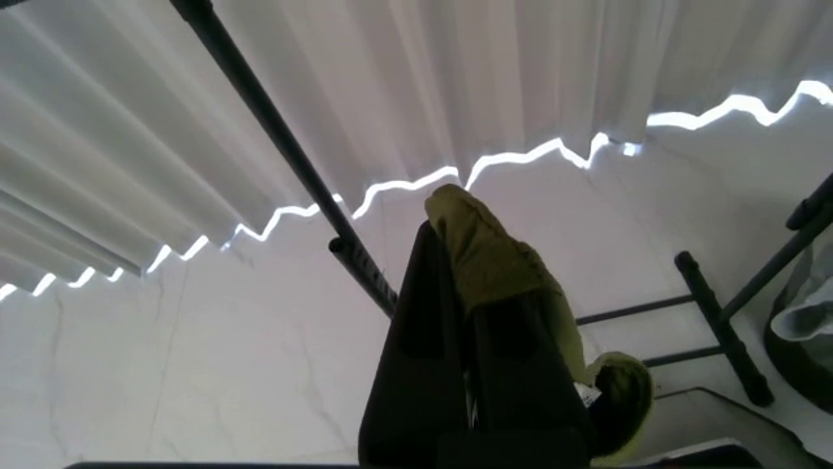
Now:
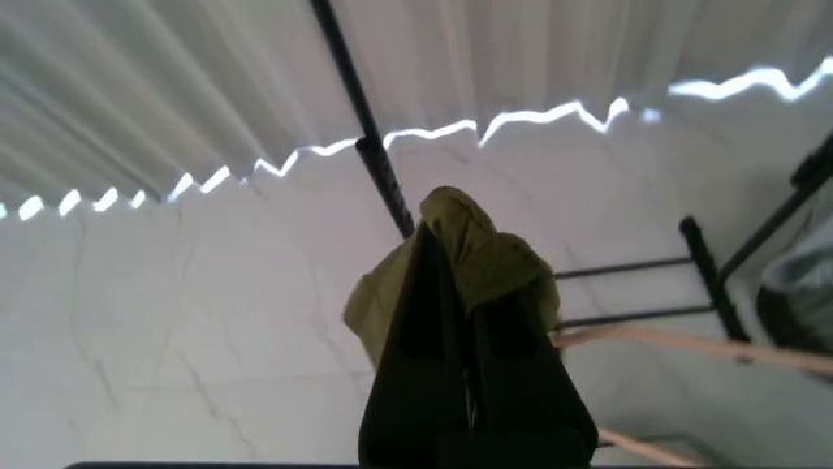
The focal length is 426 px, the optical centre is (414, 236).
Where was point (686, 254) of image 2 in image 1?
[686, 293]
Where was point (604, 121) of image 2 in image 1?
[587, 158]
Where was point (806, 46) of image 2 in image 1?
[776, 71]
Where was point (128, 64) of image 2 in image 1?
[94, 146]
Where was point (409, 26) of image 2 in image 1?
[380, 85]
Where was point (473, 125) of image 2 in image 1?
[455, 171]
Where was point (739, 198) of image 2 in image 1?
[732, 228]
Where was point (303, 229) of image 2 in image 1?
[290, 295]
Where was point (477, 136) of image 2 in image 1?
[460, 182]
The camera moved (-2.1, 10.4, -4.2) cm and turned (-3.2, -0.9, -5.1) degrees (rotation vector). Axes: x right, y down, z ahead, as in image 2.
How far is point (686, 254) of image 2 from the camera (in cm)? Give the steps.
In image 1: (686, 293)
Lens distortion: small
Without the rotation = (686, 293) rotated by (3.2, 0.9, 5.1) degrees = (688, 294)
Parallax in y = 294 − 254 = 40 px
Pixels from centre = 294 − 236 = 58 px
Depth = (focal length × move down − pixels from centre × move ahead) / parallax = (426 × 10.4 − 58 × (-4.2)) / 40 = (4430.4 − (-243.6)) / 40 = 4674 / 40 = 116.8 cm
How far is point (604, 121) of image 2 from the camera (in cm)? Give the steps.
In image 1: (587, 158)
Lens distortion: small
Without the rotation = (587, 158) rotated by (3.2, 0.9, 5.1) degrees = (604, 149)
Parallax in y = 149 − 121 = 28 px
Pixels from centre = 149 − 236 = -87 px
Depth = (focal length × move down − pixels from centre × move ahead) / parallax = (426 × 10.4 − (-87) × (-4.2)) / 28 = (4430.4 − 365.4) / 28 = 4065 / 28 = 145.2 cm
